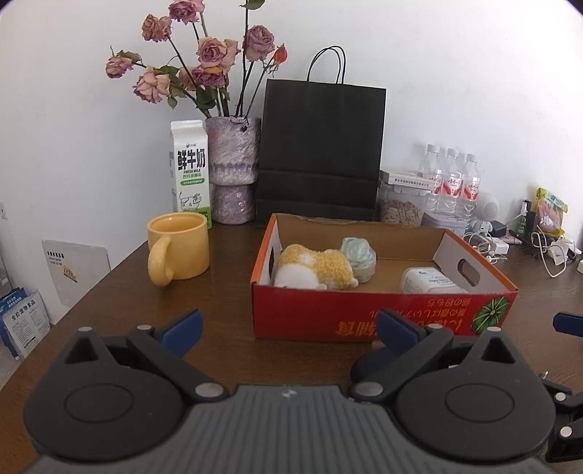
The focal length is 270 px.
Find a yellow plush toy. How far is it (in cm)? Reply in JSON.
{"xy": [331, 267], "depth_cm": 34.9}
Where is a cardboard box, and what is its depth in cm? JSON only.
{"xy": [284, 313], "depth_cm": 26.3}
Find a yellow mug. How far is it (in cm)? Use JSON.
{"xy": [177, 236], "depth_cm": 35.1}
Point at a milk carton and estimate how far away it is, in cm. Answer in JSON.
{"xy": [189, 147], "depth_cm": 49.1}
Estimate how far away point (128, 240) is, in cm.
76.5
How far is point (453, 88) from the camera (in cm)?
54.5
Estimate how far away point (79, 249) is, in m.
0.793
